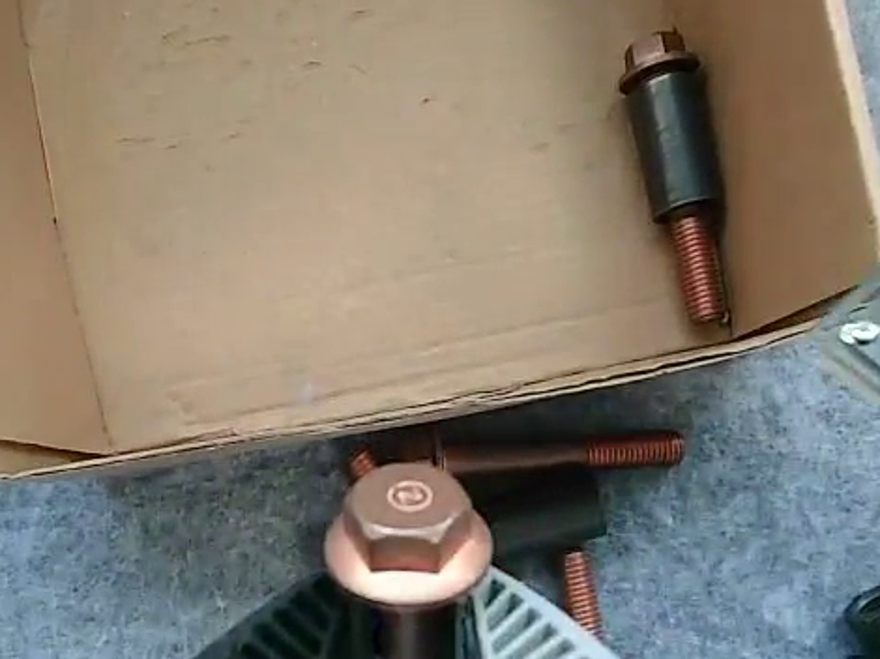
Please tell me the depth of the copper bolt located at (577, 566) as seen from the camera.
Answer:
20.2 centimeters.
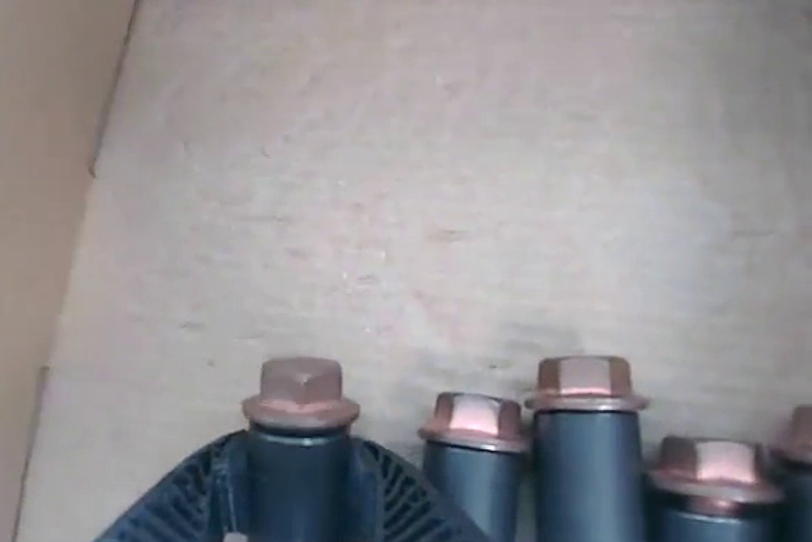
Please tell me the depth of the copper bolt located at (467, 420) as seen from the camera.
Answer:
12.2 centimeters.
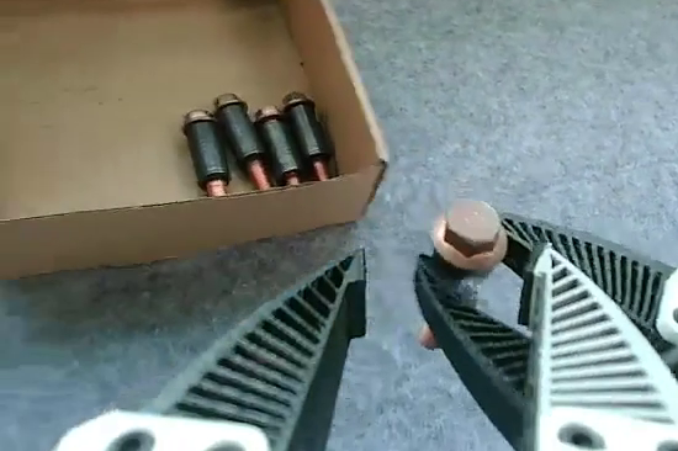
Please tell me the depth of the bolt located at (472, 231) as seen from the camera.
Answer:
14.1 centimeters.
